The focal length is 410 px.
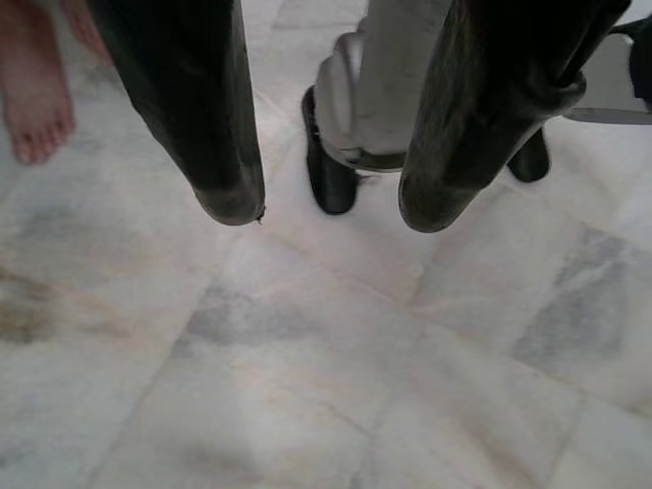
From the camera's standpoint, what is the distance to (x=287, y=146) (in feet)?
2.006

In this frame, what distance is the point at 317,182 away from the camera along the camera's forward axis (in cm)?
60.1

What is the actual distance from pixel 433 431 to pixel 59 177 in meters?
0.670

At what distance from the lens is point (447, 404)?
615 millimetres

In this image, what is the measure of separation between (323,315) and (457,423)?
26.5 cm

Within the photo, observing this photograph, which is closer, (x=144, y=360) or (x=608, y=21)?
(x=608, y=21)

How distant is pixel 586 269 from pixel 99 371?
75.8cm

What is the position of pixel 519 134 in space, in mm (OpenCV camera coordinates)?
(34, -21, 70)

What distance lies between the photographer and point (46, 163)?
583mm

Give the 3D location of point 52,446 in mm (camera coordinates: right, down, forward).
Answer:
(-385, 273, 567)

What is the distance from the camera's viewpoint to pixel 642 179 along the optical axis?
0.655 meters

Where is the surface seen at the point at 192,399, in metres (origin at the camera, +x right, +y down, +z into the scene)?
(-0.193, 0.212, 0.584)

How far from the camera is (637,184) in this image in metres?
0.654

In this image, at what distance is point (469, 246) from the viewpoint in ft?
2.058

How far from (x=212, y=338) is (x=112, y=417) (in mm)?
178

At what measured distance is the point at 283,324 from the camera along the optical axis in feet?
1.967

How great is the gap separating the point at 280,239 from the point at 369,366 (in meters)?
0.231

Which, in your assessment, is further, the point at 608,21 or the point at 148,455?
the point at 148,455

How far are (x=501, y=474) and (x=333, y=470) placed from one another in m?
0.262

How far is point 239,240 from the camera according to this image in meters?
0.600
